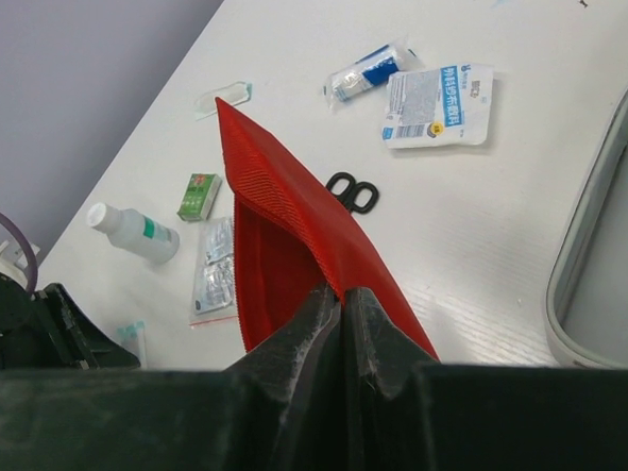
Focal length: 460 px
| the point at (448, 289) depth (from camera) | 38.7 centimeters |
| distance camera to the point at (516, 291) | 36.0 centimeters |
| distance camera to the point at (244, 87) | 62.4 centimeters |
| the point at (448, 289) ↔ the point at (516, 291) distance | 5.6 centimeters |
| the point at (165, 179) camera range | 62.5 centimeters |
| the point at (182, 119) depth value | 66.2 centimeters |
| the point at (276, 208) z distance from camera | 17.2 centimeters |
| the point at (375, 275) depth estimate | 15.8 centimeters |
